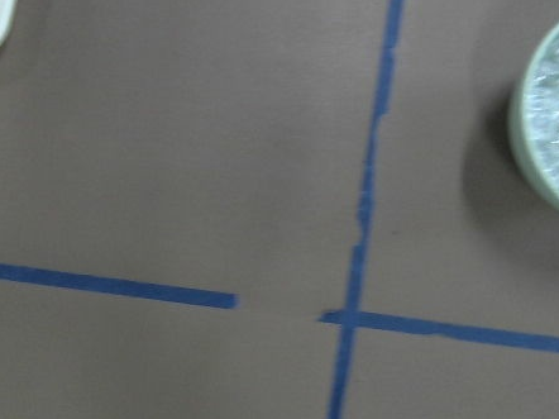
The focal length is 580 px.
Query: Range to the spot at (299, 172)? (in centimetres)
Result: about 37 cm
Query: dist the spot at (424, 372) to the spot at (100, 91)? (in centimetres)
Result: about 27 cm
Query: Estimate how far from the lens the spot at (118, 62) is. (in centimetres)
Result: about 37 cm
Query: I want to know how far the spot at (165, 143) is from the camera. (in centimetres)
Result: about 37 cm
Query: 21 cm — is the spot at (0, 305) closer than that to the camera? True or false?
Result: false
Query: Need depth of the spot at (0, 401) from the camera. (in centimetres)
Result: about 35 cm
